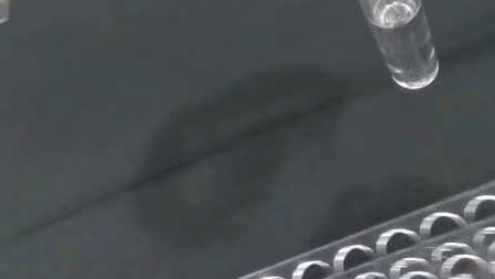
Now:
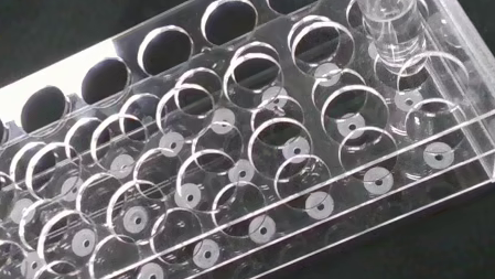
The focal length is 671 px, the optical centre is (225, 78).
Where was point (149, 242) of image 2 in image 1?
out of view
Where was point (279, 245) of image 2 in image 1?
out of view
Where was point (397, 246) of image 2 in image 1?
out of view
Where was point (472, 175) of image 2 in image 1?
out of view
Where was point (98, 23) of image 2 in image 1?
[313, 212]
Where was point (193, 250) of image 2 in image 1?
out of view
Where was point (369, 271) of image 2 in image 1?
out of view
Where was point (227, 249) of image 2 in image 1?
out of view
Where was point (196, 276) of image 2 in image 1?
out of view
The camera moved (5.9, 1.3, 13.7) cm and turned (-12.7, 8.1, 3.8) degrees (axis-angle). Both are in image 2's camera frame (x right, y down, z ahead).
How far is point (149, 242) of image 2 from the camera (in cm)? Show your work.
Same point in image 1: out of view, so can't triangulate
Depth ≈ 23.2 cm
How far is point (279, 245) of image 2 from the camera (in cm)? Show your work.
Same point in image 1: out of view, so can't triangulate
Depth ≈ 25.8 cm
